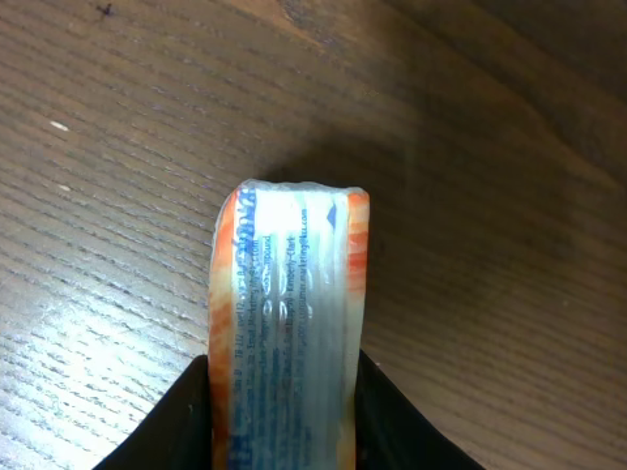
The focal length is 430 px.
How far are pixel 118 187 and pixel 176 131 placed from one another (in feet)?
0.077

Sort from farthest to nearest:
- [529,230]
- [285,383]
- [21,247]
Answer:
[529,230]
[21,247]
[285,383]

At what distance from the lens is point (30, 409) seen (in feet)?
0.386

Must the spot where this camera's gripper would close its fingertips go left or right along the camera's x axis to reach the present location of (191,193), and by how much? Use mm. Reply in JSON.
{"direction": "left", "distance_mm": 25}

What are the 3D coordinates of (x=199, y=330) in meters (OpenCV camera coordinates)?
(-0.034, 0.029, 0.123)

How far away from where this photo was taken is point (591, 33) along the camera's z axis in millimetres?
134

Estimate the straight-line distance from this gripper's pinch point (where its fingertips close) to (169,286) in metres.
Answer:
0.046

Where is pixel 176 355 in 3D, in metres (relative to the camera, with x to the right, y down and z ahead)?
(-0.041, 0.036, 0.123)

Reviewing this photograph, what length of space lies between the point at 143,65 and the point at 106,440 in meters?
0.112

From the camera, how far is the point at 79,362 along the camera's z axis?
119mm

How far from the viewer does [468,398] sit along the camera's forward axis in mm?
136

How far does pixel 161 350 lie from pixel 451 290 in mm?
89

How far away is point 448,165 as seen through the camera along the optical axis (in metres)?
0.131

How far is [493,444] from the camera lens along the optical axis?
138 mm

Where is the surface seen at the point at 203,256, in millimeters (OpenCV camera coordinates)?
(-33, 6, 122)

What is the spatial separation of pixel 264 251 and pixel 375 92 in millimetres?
74

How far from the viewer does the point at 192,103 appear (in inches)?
4.69

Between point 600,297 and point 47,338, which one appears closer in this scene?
point 47,338

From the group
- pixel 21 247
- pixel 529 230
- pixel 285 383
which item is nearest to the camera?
pixel 285 383

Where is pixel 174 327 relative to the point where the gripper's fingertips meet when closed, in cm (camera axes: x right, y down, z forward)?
(-3.1, -0.7, 2.8)

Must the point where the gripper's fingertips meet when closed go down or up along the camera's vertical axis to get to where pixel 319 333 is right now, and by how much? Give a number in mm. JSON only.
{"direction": "up", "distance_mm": 17}

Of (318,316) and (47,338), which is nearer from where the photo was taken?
(318,316)

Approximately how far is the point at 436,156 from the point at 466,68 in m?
0.027

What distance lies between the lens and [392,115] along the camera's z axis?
0.128m

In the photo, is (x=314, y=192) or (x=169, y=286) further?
(x=169, y=286)

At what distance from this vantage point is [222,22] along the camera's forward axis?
0.391 feet

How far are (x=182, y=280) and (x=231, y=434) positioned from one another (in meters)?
0.057
